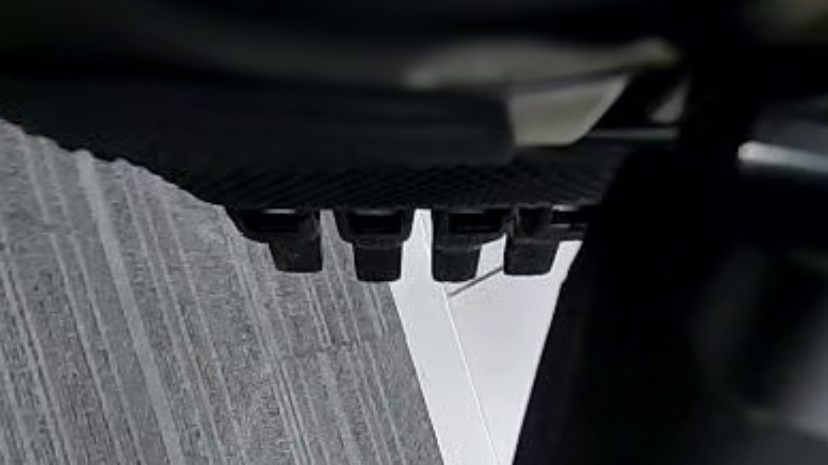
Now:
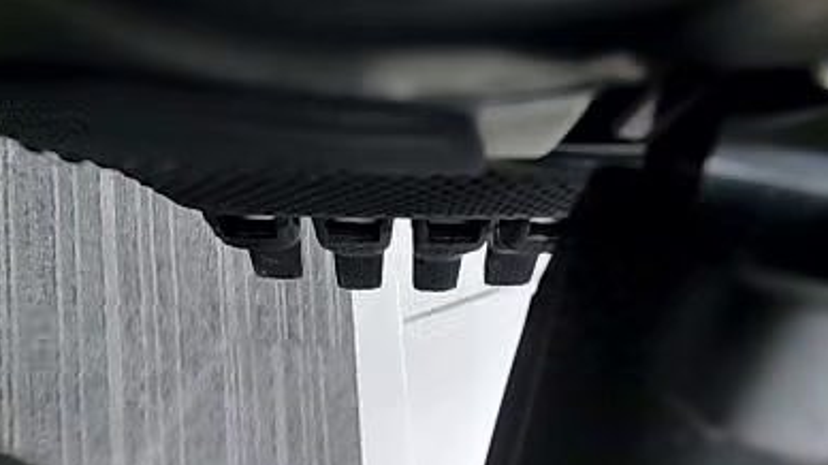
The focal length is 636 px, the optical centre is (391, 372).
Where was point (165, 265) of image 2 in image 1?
[188, 302]
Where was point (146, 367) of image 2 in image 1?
[196, 413]
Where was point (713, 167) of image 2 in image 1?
moved
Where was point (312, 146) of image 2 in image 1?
on the gripper
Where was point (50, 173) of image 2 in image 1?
[49, 241]
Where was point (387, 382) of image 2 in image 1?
[445, 364]
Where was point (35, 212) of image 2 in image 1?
[44, 285]
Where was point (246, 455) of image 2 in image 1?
out of view
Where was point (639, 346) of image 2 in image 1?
on the gripper
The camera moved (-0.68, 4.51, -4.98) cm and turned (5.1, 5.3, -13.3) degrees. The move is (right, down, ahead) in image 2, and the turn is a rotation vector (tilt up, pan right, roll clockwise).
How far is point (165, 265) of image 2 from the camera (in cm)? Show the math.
In image 1: (188, 302)
Lens distortion: small
Corrected for the turn = (188, 302) rotated by (-5.1, -5.3, 13.3) degrees = (140, 304)
Disparity in y = 304 - 265 = 39 px
Pixels from centre = 304 - 372 = -68 px
Depth = (focal length * move down - pixels from centre * move ahead) / disparity = (636 * 4.51 - (-68) * (-4.98)) / 39 = (2868.36 - 338.64) / 39 = 2529.72 / 39 = 64.9 cm
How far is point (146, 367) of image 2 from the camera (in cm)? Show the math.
In image 1: (196, 413)
Lens distortion: small
Corrected for the turn = (196, 413) rotated by (-5.1, -5.3, 13.3) degrees = (117, 417)
Disparity in y = 417 - 367 = 50 px
Pixels from centre = 417 - 372 = 45 px
Depth = (focal length * move down - pixels from centre * move ahead) / disparity = (636 * 4.51 - 45 * (-4.98)) / 50 = (2868.36 - (-224.1)) / 50 = 3092.46 / 50 = 61.8 cm
